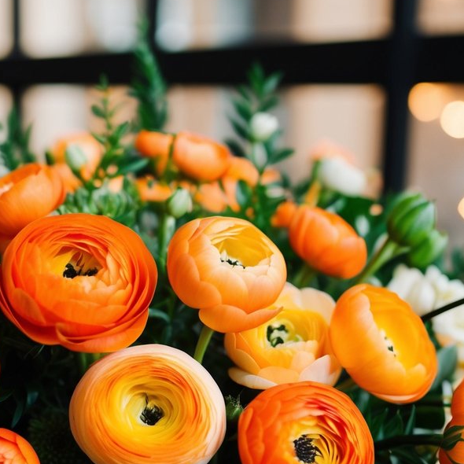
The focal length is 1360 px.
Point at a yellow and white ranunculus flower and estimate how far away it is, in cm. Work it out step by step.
Location: (148, 414)
Opposite edges: (70, 406), (225, 424)
Apparent size = √((225 − 70)² + (424 − 406)²) = 156 px
Actual size ≈ 5.6 cm
Distance = focal length × actual size ÷ apparent size = 1360 × 5.6 ÷ 156 = 48.8 cm
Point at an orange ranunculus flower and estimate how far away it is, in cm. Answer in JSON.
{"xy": [76, 282], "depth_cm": 47.8}
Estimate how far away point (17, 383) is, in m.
0.532
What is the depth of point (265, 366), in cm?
51.4
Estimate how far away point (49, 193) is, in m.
0.529
